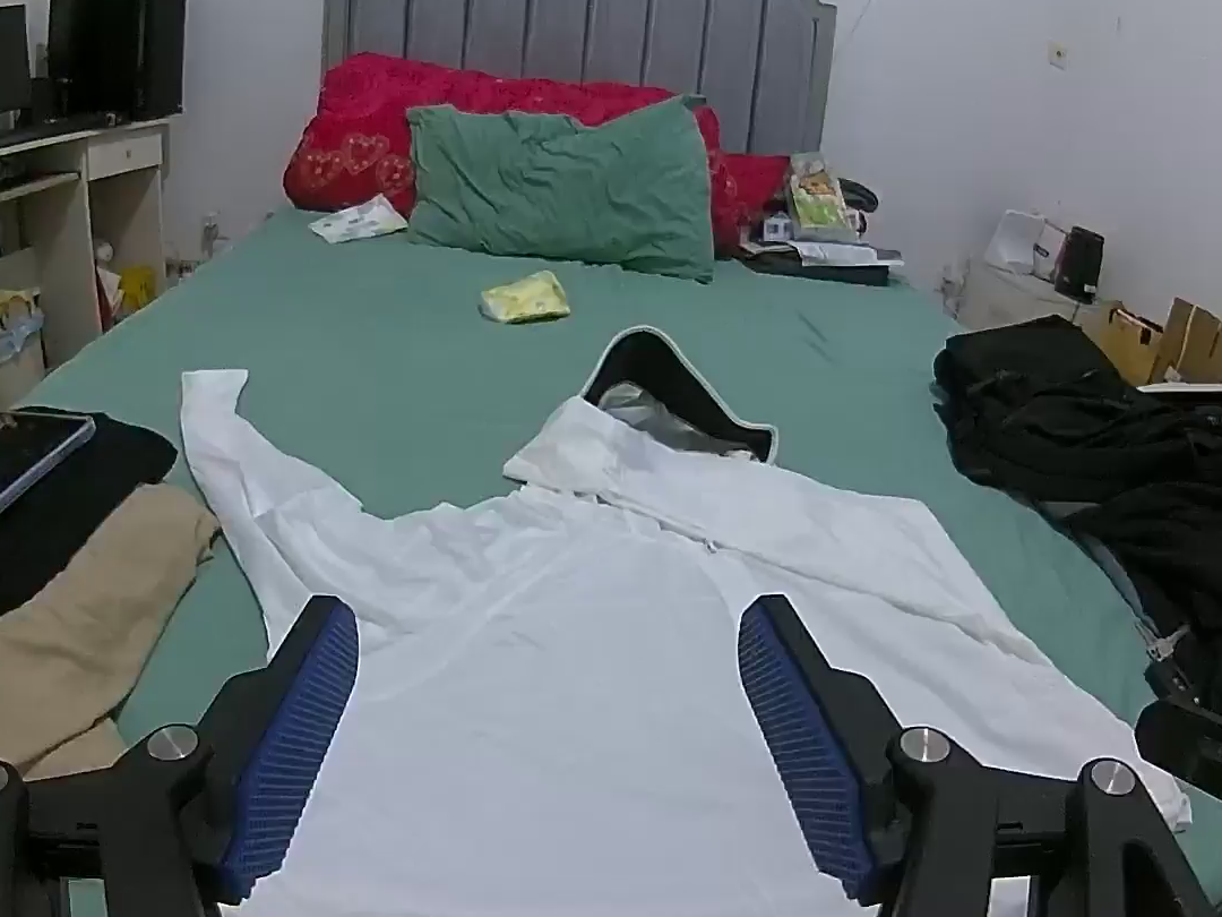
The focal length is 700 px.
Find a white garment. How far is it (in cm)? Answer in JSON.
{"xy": [547, 888], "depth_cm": 28.2}
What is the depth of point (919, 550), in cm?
55.6
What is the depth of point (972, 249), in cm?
212.6
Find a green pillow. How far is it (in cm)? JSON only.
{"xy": [509, 182], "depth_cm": 134.6}
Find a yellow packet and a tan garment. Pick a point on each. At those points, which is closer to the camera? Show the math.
Yellow packet: at (528, 300), depth ~ 100.2 cm
Tan garment: at (32, 688), depth ~ 28.2 cm
Compare the depths: 28.2 < 100.2
Answer: tan garment
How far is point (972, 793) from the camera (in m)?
0.062
